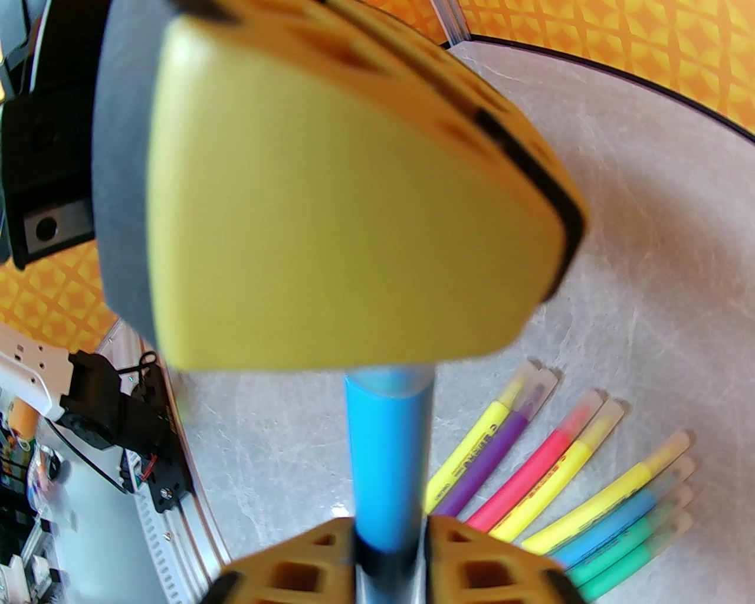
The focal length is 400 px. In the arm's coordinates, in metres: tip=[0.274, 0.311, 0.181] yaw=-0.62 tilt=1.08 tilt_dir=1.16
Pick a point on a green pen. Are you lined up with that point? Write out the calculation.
Green pen: pixel (617, 573)
Where the gripper would land if it went straight down: (389, 522)
Gap right in the image ≈ 0.086 m
Gap up in the image ≈ -0.046 m
Image right, in the arm's axes = (cos(yaw), sin(yaw)) = (cos(-0.62), sin(-0.62)) = (0.814, -0.581)
Image up, in the arm's axes = (-sin(yaw), cos(yaw)) = (0.581, 0.814)
Move = gap right × image right + gap up × image up = 0.086 × (0.814, -0.581) + (-0.046) × (0.581, 0.814) = (0.043, -0.087) m
Goal = tip + move = (0.274, 0.311) + (0.043, -0.087) = (0.317, 0.224) m
Length of the move = √(0.043² + (-0.087)²) = 0.097 m
Lined up (within 0.02 m)? 0.097 ≥ 0.02, so no
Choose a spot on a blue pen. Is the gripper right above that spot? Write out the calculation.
Blue pen: pixel (583, 546)
Where the gripper would land if it went straight down: (389, 522)
Gap right in the image ≈ 0.065 m
Gap up in the image ≈ -0.022 m
Image right, in the arm's axes = (cos(yaw), sin(yaw)) = (cos(-0.62), sin(-0.62)) = (0.814, -0.581)
Image up, in the arm's axes = (-sin(yaw), cos(yaw)) = (0.581, 0.814)
Move = gap right × image right + gap up × image up = 0.065 × (0.814, -0.581) + (-0.022) × (0.581, 0.814) = (0.040, -0.056) m
Goal = tip + move = (0.274, 0.311) + (0.040, -0.056) = (0.314, 0.255) m
Length of the move = √(0.040² + (-0.056)²) = 0.069 m
Lined up (within 0.02 m)? 0.069 ≥ 0.02, so no
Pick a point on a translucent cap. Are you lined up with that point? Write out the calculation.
Translucent cap: pixel (609, 414)
Where the gripper would land if it went straight down: (389, 522)
Gap right in the image ≈ 0.094 m
Gap up in the image ≈ 0.062 m
Image right, in the arm's axes = (cos(yaw), sin(yaw)) = (cos(-0.62), sin(-0.62)) = (0.814, -0.581)
Image up, in the arm's axes = (-sin(yaw), cos(yaw)) = (0.581, 0.814)
Move = gap right × image right + gap up × image up = 0.094 × (0.814, -0.581) + 0.062 × (0.581, 0.814) = (0.113, -0.004) m
Goal = tip + move = (0.274, 0.311) + (0.113, -0.004) = (0.387, 0.307) m
Length of the move = √(0.113² + (-0.004)²) = 0.113 m
Lined up (within 0.02 m)? 0.113 ≥ 0.02, so no
